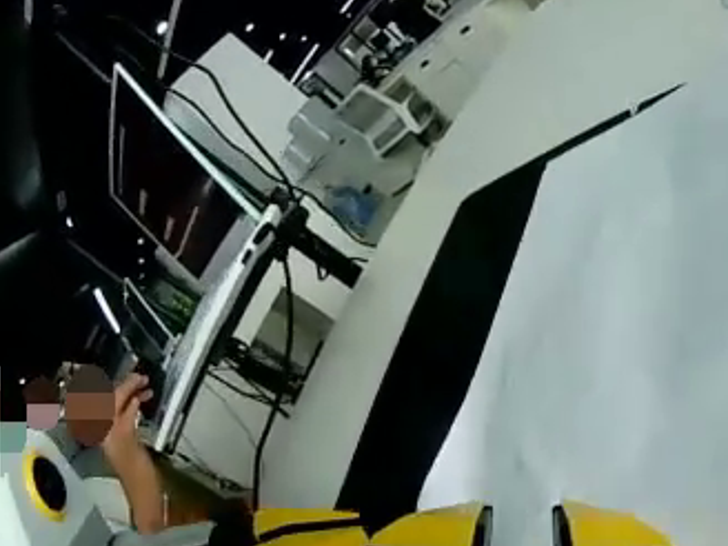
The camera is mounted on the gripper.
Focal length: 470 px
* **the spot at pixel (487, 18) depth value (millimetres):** 2196
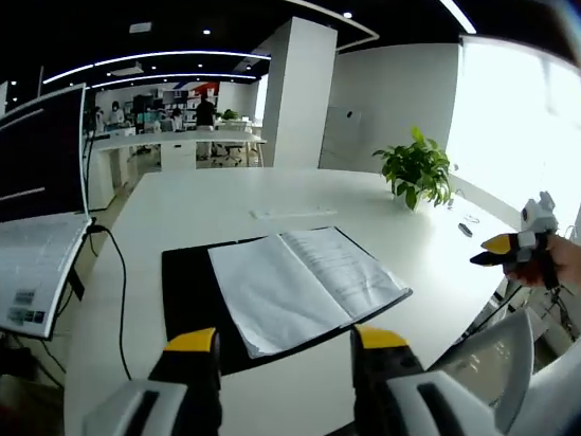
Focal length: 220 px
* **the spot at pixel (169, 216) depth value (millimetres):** 607
